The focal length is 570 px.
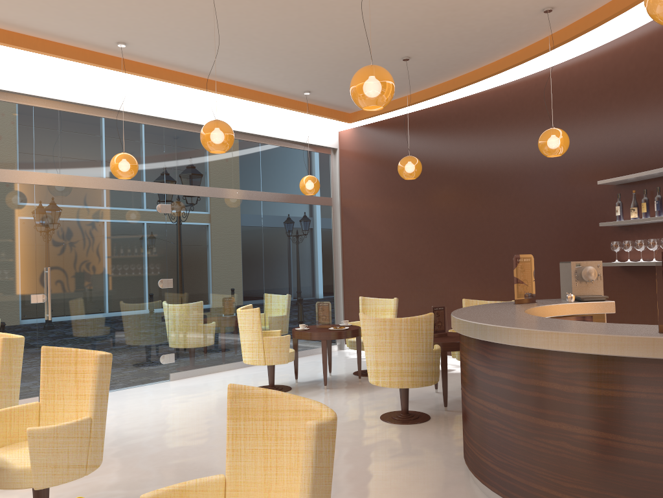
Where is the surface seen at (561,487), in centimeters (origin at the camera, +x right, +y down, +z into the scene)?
(119, 124, 299)

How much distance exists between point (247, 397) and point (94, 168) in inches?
223

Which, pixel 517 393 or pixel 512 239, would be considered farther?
pixel 512 239

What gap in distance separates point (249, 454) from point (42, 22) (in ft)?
17.6

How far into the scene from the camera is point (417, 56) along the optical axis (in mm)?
7044

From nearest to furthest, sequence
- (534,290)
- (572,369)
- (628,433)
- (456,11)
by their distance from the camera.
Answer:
(628,433)
(572,369)
(534,290)
(456,11)

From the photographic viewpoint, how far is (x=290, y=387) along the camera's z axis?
22.9 ft

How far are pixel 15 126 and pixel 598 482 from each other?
655 centimetres

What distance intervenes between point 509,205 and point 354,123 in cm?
336

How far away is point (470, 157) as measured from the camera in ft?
26.5

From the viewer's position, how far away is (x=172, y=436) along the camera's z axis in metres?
5.10

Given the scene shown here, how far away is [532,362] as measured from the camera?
3.12 m

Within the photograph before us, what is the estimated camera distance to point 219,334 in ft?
27.0

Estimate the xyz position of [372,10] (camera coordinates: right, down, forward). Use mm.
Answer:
(411, -2379, 5740)

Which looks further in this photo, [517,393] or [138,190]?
[138,190]

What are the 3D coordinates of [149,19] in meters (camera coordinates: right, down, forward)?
(-1.83, -2.31, 5.79)

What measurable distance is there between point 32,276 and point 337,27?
4366mm

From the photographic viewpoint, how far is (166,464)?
4.37 m

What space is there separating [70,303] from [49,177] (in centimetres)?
149

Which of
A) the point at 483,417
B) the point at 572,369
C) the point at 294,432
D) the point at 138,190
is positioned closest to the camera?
the point at 294,432

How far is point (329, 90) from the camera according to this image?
27.3 ft

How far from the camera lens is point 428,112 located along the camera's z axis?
866cm

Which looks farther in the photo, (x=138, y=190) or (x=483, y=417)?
(x=138, y=190)
